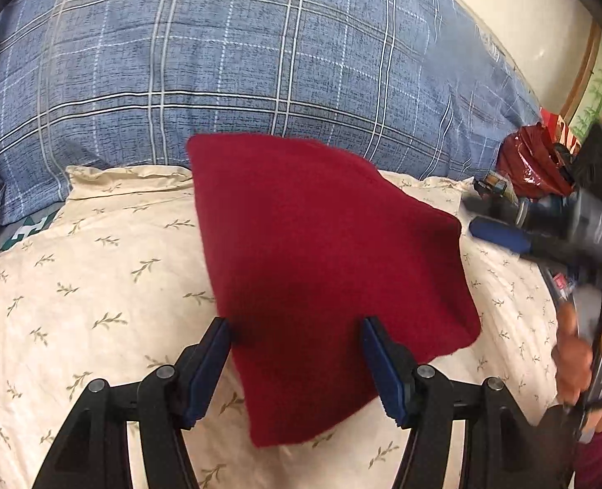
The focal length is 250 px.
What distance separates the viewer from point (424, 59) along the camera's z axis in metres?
0.313

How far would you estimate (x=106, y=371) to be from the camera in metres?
0.108

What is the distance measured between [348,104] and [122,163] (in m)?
0.302

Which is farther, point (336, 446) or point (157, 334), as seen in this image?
point (157, 334)

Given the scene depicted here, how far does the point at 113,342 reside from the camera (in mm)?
123

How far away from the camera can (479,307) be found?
0.750 feet

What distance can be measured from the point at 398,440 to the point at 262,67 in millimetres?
379

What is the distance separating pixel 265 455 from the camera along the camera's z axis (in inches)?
4.07

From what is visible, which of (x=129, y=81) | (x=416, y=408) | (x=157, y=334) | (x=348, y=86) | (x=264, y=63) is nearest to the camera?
(x=416, y=408)

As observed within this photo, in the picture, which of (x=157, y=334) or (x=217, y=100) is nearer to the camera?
(x=157, y=334)

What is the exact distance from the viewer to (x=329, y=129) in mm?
326

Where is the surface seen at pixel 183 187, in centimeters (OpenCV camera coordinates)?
(-13.3, -6.6, 26.2)

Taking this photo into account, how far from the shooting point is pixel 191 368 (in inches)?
2.95

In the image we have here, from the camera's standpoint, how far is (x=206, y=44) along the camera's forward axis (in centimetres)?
20.8

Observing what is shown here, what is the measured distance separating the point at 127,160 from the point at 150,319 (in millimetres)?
201

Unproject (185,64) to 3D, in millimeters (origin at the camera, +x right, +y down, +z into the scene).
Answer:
(-125, -200, 207)

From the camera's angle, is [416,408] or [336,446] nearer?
[416,408]

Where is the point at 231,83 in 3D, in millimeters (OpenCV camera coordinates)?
(-79, -187, 243)

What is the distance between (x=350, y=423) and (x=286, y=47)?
37.9 centimetres

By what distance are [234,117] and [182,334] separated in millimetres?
241

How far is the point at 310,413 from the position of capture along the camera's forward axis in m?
0.113

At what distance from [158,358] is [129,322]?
0.034 metres

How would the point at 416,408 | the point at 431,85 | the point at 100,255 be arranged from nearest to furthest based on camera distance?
the point at 416,408, the point at 100,255, the point at 431,85
